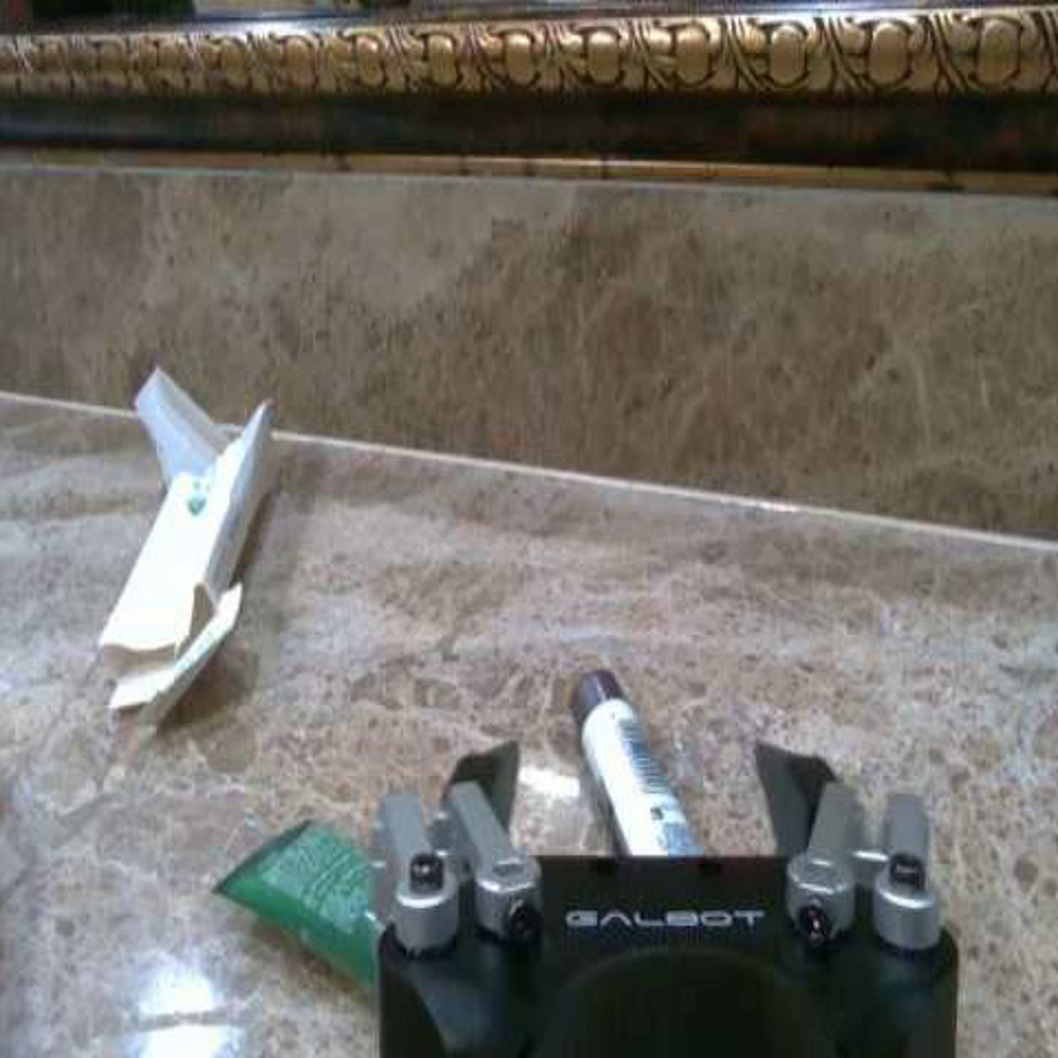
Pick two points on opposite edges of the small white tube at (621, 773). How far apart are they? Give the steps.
Actual size ≈ 2.3 cm
Endpoints: (594, 786), (656, 757)
Size in pixels = √((656 − 594)² + (786 − 757)²) = 68 px
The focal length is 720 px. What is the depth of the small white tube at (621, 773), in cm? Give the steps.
Depth = focal length × actual size ÷ size in pixels = 720 × 2.3 ÷ 68 = 24.4 cm
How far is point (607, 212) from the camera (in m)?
0.350
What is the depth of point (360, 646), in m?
0.327
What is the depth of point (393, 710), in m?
0.299
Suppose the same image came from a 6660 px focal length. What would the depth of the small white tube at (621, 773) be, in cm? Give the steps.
Depth = focal length × actual size ÷ size in pixels = 6660 × 2.3 ÷ 68 = 225.3 cm
